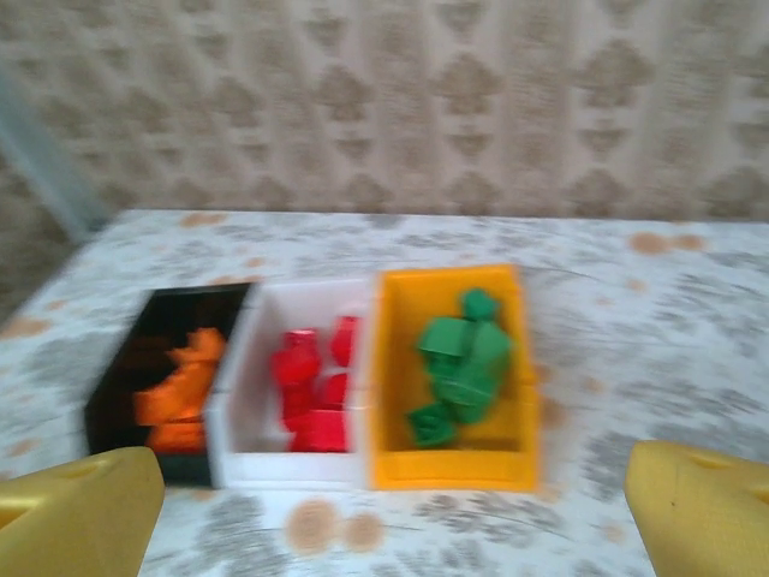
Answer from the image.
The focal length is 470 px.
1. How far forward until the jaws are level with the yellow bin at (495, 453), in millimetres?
179 millimetres
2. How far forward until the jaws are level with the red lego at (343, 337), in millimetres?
314 millimetres
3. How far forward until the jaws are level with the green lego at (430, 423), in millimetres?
227 millimetres
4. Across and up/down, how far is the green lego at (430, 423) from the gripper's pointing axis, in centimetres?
3.5 centimetres to the right, then 18.8 centimetres down
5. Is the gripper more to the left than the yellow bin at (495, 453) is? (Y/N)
Y
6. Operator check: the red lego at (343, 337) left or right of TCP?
left
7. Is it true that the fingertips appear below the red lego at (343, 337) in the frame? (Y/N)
Y
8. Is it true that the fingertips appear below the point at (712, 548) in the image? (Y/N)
N
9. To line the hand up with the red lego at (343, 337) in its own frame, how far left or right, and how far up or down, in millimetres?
41 millimetres to the left, then 158 millimetres down
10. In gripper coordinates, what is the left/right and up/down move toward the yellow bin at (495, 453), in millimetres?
76 millimetres to the right, then 173 millimetres down
